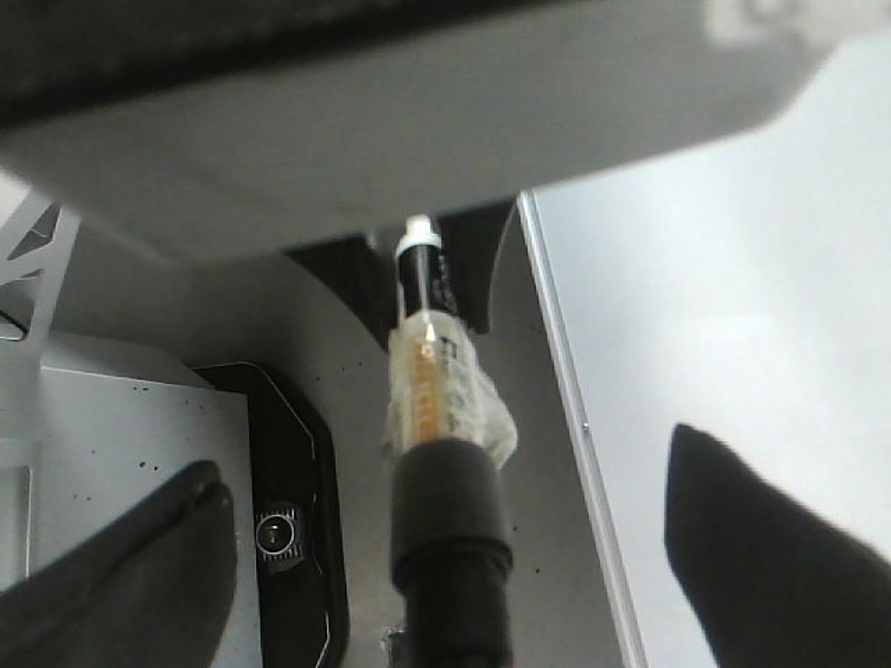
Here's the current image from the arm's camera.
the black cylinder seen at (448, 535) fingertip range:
1.4 centimetres
